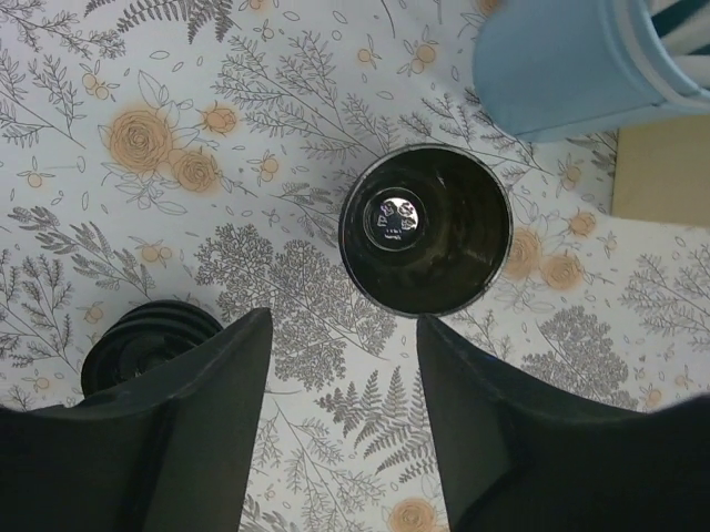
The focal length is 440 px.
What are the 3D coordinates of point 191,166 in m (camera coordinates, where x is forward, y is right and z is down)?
(0.299, -0.107, -0.071)

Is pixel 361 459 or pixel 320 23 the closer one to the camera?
pixel 320 23

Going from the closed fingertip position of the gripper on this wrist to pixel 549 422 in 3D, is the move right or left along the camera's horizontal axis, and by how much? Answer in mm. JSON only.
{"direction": "right", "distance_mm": 27}

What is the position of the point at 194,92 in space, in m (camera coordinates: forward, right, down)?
(0.290, -0.102, -0.119)

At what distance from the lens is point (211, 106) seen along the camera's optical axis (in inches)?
11.53

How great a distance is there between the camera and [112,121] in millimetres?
290

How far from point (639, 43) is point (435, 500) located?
0.347 metres

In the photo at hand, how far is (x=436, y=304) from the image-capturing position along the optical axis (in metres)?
0.237

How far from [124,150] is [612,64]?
286 mm

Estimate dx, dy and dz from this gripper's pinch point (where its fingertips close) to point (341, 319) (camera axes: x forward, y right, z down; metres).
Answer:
(0.178, -0.003, 0.019)

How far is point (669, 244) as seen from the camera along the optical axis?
0.335 m

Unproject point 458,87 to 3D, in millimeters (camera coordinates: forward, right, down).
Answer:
(301, 78, -128)

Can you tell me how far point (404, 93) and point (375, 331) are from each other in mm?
173

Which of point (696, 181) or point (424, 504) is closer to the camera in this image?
point (696, 181)

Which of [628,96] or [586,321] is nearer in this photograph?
[628,96]

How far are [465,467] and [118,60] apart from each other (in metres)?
0.317

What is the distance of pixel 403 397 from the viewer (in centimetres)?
34.3

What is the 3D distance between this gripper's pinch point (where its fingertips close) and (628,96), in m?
0.158

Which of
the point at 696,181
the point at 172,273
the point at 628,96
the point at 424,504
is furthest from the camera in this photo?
the point at 424,504

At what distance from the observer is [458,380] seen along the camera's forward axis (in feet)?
0.313

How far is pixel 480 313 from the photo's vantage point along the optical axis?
33.4 cm

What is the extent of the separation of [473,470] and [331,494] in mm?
310

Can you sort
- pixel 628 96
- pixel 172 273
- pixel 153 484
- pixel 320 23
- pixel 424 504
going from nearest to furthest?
pixel 153 484, pixel 628 96, pixel 320 23, pixel 172 273, pixel 424 504

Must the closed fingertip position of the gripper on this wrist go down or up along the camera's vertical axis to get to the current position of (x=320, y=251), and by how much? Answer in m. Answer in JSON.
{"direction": "up", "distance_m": 0.032}

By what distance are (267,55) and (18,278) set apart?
23.5 cm

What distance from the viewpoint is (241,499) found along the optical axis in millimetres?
113

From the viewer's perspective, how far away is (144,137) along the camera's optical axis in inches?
11.56
